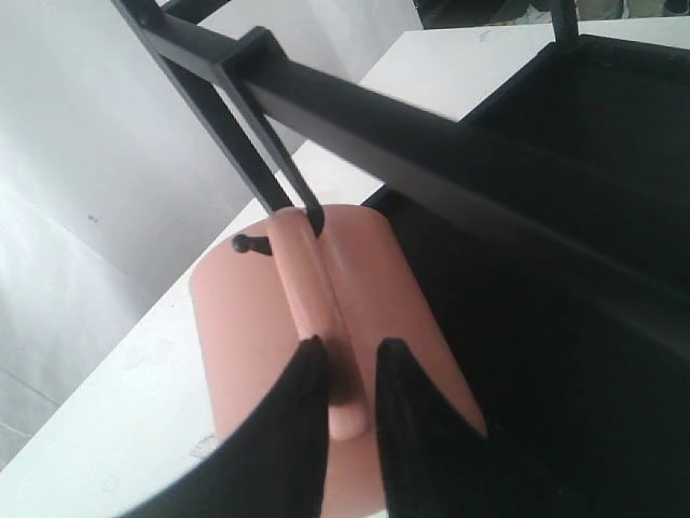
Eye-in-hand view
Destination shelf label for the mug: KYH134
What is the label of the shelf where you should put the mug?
Shelf KYH134

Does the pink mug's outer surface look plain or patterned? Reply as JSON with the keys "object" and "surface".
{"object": "pink mug", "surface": "plain"}

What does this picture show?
It shows a pink mug hanging by its handle on a black rack, with your dark gripper fingers close to it.

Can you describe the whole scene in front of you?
A pink mug hangs by its handle from a black rack, above a white surface. A large black area fills much of the right side, and a pale grey-white wall is at the upper left. Dark, blurry gripper fingers reach up from the bottom edge toward the mug's handle.

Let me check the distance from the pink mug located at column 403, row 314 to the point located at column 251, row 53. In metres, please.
0.093 m

